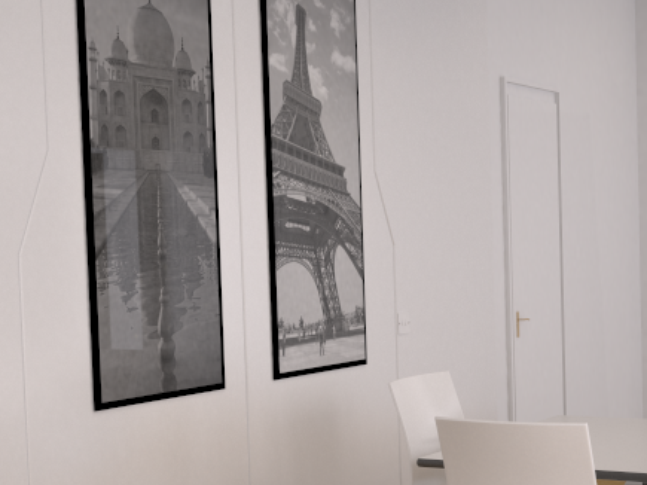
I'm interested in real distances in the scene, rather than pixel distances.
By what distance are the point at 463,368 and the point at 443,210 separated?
88cm

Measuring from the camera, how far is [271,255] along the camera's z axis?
572cm

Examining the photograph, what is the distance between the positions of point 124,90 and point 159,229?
0.55 metres

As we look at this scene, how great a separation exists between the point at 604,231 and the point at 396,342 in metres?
3.41

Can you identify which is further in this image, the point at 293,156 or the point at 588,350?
the point at 588,350

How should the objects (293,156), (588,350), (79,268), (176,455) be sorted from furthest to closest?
1. (588,350)
2. (293,156)
3. (176,455)
4. (79,268)

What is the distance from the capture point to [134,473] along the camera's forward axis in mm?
4920

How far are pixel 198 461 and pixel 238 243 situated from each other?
3.06 ft

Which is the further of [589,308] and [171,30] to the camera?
[589,308]

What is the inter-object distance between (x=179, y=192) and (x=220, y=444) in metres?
1.05

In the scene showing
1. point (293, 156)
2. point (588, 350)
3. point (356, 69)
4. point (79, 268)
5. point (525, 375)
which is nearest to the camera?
point (79, 268)

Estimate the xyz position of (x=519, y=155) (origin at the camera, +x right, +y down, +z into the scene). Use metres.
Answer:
(1.22, -0.54, 8.29)

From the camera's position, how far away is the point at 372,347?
21.1 ft

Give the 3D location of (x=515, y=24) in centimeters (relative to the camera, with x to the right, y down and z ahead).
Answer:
(119, -135, 834)

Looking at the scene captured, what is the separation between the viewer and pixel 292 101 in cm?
588

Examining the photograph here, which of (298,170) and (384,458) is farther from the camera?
(384,458)

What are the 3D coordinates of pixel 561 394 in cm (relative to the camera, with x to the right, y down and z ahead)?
(159, 102, 876)

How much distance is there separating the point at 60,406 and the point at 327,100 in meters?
2.17

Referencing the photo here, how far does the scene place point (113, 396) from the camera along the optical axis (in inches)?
190

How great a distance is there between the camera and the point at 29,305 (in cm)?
450

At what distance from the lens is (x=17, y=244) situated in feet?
14.7

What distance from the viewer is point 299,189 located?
590cm

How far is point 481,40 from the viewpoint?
7544 millimetres
